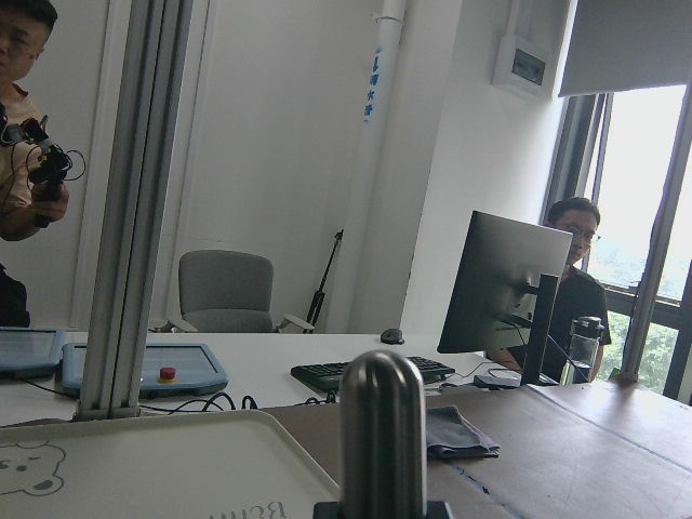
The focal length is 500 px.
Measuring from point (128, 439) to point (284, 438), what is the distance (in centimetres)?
18.3

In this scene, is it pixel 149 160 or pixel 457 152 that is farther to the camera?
pixel 457 152

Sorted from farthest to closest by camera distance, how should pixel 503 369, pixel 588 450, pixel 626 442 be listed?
pixel 503 369 → pixel 626 442 → pixel 588 450

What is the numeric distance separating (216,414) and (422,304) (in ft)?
6.445

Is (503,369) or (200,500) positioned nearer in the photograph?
(200,500)

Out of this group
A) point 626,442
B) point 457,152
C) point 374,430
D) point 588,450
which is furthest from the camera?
point 457,152

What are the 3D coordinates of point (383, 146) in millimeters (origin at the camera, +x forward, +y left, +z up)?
(2651, -193, 611)

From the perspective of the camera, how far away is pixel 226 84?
8.341ft

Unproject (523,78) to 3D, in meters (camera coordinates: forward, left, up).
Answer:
(2.591, -0.913, 0.949)

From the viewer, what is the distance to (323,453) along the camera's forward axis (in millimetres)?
625

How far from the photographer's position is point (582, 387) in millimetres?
1131

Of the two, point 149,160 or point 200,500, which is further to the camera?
point 149,160

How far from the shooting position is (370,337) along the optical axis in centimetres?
164.8

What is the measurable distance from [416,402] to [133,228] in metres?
0.531

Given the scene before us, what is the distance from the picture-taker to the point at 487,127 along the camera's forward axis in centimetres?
255.2

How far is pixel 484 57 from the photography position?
8.035 ft

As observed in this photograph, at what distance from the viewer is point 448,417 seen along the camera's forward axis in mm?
784

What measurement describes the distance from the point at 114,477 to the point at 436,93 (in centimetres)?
224.1

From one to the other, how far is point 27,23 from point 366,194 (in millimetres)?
1743

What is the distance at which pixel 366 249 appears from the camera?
2.715 metres

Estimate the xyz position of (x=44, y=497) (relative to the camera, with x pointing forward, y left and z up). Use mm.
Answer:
(452, 273, -213)

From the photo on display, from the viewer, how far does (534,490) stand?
0.630m

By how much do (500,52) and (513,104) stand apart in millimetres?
277
